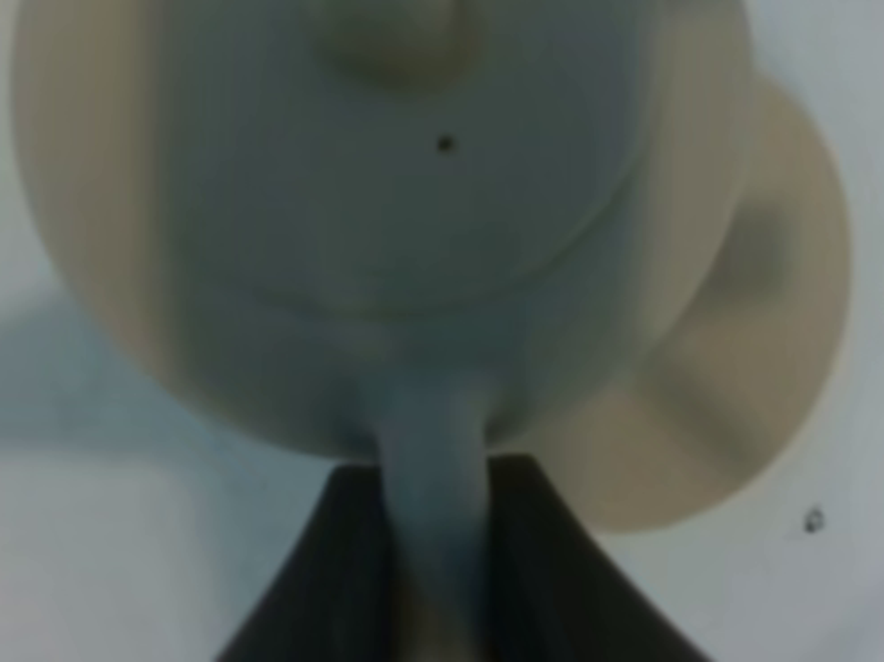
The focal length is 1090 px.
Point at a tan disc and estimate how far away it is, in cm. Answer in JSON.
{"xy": [713, 407], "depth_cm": 25.8}
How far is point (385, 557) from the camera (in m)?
0.100
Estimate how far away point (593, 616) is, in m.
0.084
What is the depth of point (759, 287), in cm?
25.8
